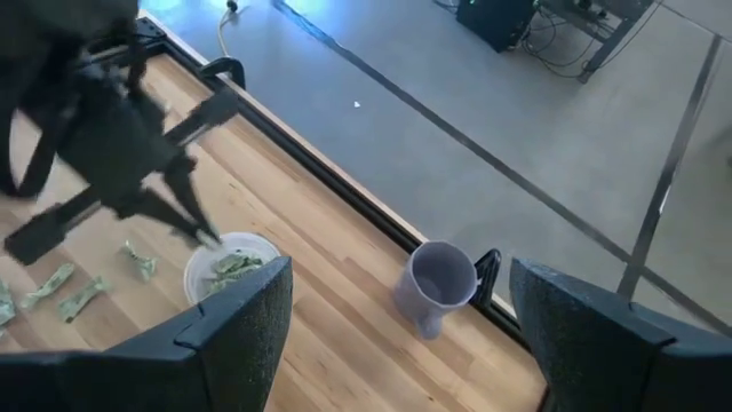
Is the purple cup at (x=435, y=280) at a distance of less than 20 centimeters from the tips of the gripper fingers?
No
